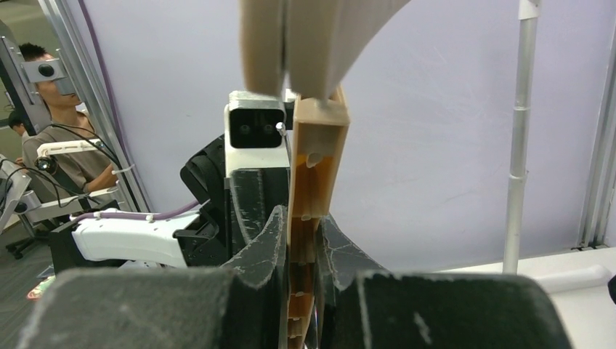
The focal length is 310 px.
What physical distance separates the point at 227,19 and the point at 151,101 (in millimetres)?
234

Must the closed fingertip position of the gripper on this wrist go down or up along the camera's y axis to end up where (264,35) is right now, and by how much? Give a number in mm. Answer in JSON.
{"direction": "up", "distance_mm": 47}

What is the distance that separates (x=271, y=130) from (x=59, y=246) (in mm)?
363

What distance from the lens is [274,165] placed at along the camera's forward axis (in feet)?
0.808

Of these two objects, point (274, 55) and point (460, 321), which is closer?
point (460, 321)

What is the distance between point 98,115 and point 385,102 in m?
0.596

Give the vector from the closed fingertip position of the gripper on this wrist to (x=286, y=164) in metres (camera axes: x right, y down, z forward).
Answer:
(-0.014, -0.025, 0.099)

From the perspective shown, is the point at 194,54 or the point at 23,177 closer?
the point at 194,54

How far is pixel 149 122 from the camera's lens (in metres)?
0.671

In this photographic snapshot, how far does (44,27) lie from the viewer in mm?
620

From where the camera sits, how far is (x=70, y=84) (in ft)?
2.051

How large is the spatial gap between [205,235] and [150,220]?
109 mm

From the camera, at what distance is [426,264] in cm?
77.5

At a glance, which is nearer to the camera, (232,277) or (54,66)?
(232,277)

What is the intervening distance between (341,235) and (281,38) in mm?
63

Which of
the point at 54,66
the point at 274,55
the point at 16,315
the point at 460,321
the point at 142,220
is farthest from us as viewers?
the point at 16,315

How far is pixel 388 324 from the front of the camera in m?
0.031

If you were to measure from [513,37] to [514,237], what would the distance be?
14.71 inches

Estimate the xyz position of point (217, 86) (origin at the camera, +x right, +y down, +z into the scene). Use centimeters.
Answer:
(-18.1, -18.1, 64.0)

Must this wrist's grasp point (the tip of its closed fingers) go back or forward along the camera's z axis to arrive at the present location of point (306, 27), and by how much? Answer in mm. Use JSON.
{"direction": "back", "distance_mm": 84}

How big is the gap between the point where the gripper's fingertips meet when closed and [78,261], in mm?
421

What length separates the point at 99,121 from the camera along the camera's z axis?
65.3cm

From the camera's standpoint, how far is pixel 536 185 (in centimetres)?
70.4

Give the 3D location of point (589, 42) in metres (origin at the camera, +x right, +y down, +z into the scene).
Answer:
(0.536, -0.252, 0.590)

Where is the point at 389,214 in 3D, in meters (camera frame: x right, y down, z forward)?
(0.197, 0.093, 0.742)

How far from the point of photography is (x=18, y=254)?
3.030 meters

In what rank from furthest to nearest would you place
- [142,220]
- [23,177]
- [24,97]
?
[23,177] > [24,97] > [142,220]
